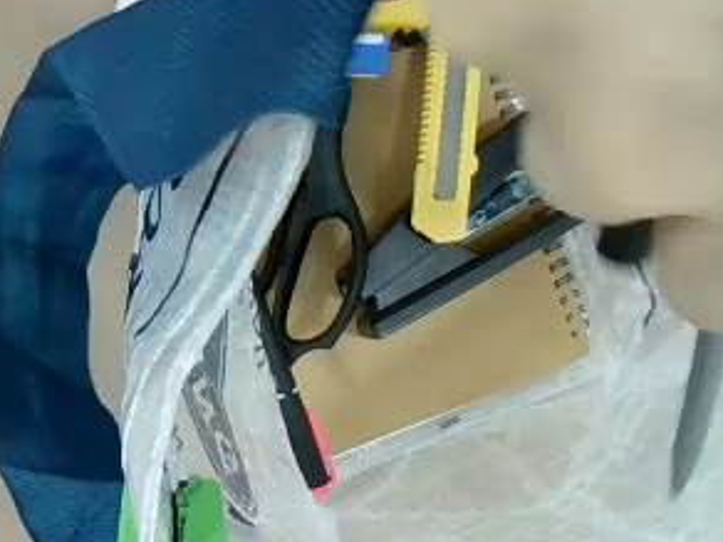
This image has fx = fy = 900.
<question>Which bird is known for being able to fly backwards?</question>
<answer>The hummingbird</answer>
<question>How much distance separates the camera from the yellow utility knife at <449, 139>?</question>
<answer>About 36.5 cm.</answer>
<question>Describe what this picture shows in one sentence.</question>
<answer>A clear plastic bag with a dark blue strap lies open, holding stationery such as black-handled scissors, a yellow cutter, a black stapler-like tool, a pen and a brown spiral notebook.</answer>
<question>Compute the depth of the brown notebook at <474, 345> in camera coordinates.</question>
<answer>About 42.4 cm.</answer>
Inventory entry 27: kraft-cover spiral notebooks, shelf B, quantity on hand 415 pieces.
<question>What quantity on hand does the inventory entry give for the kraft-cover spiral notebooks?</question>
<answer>415 pieces</answer>
<question>Estimate how far from the lens the point at <360, 409> is.</question>
<answer>The depth is 40.7 cm.</answer>
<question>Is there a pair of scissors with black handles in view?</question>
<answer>Yes, there is a pair of scissors with black handles.</answer>
